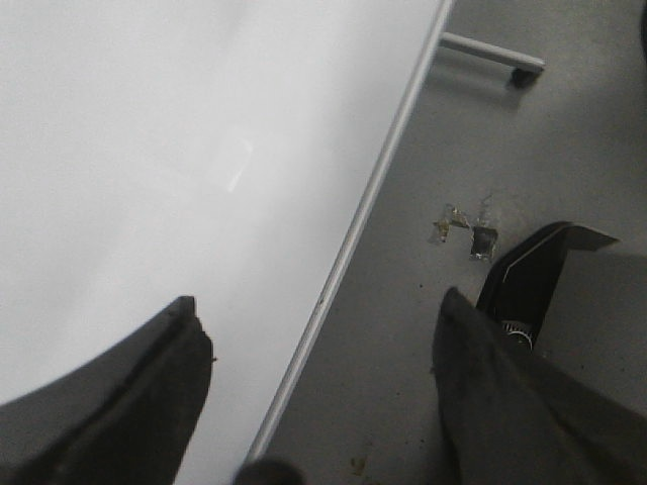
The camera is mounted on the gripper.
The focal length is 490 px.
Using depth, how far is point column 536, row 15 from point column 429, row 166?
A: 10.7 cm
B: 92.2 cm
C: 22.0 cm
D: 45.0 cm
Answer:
D
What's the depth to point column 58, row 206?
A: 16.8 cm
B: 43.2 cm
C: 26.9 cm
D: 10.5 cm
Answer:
C
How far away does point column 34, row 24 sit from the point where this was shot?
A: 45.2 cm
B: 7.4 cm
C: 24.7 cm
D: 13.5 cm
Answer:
C
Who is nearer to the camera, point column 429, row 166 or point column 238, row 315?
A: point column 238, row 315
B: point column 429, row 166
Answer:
A
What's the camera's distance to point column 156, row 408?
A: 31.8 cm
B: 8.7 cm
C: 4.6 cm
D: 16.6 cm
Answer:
B
